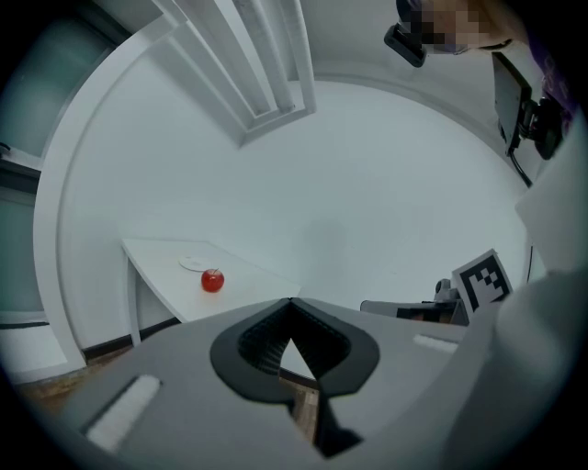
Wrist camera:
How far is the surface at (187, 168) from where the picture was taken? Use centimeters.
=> Around 66.2 centimeters
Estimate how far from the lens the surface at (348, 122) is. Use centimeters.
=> Around 83.2 centimeters
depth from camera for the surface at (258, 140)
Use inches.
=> Around 38.0 inches
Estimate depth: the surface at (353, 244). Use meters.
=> Around 0.777 meters
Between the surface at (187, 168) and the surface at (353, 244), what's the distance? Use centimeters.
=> Around 108.6 centimeters
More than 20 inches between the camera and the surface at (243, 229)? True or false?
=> True
